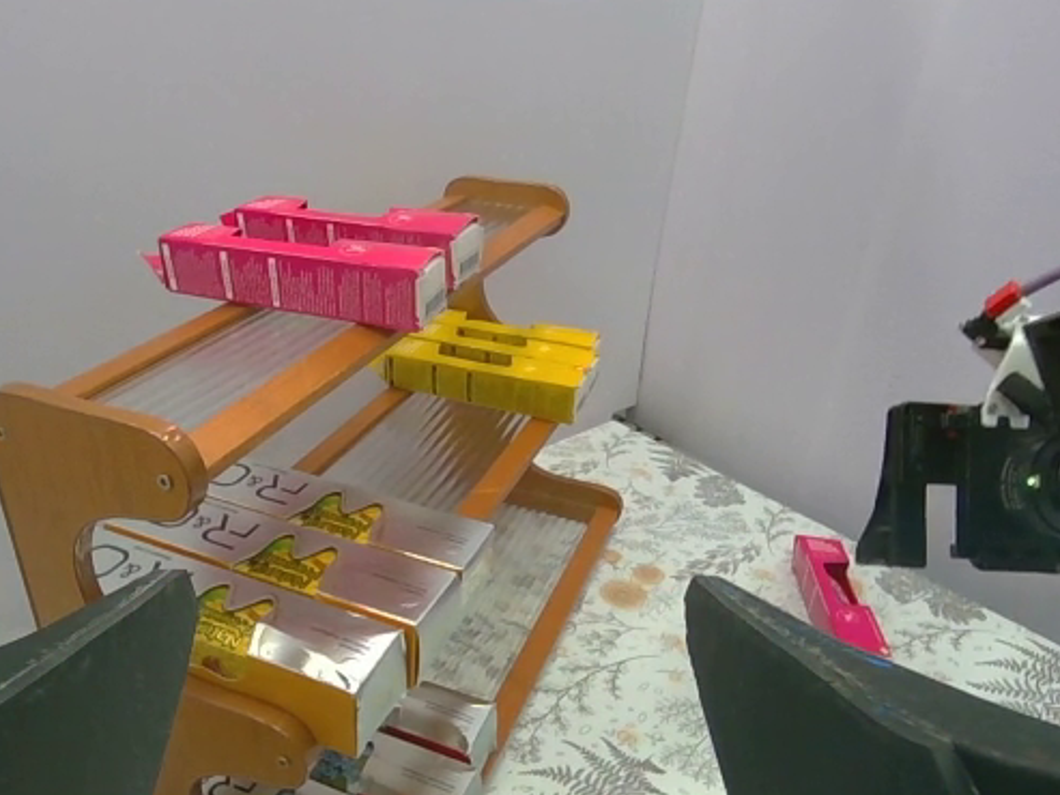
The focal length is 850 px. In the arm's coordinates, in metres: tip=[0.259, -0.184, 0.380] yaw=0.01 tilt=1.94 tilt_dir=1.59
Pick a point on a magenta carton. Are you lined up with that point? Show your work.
Magenta carton: pixel (355, 280)
Spot straight below the gripper: below the image
Offset right in the image ~ -0.044 m
Offset up in the image ~ 0.307 m
Image right, in the arm's axes = (cos(yaw), sin(yaw)) = (cos(0.01), sin(0.01)) = (1.000, 0.010)
Image up, in the arm's axes = (-sin(yaw), cos(yaw)) = (-0.010, 1.000)
Move = offset right * image right + offset up * image up = -0.044 * (1.000, 0.010) + 0.307 * (-0.010, 1.000) = (-0.047, 0.307) m
Goal = tip + move = (0.259, -0.184) + (-0.047, 0.307) = (0.212, 0.123) m
Distance to move = sqrt((-0.047)**2 + 0.307**2) = 0.311 m
Lined up (within 0.02 m)? 0.311 >= 0.02, so no
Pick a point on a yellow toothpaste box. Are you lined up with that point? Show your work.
Yellow toothpaste box: pixel (330, 665)
Spot straight below the gripper: below the image
Offset right in the image ~ -0.042 m
Offset up in the image ~ 0.156 m
Image right, in the arm's axes = (cos(yaw), sin(yaw)) = (cos(0.01), sin(0.01)) = (1.000, 0.010)
Image up, in the arm's axes = (-sin(yaw), cos(yaw)) = (-0.010, 1.000)
Move = offset right * image right + offset up * image up = -0.042 * (1.000, 0.010) + 0.156 * (-0.010, 1.000) = (-0.044, 0.156) m
Goal = tip + move = (0.259, -0.184) + (-0.044, 0.156) = (0.215, -0.028) m
Distance to move = sqrt((-0.044)**2 + 0.156**2) = 0.162 m
Lined up (within 0.02 m)? 0.162 >= 0.02, so no
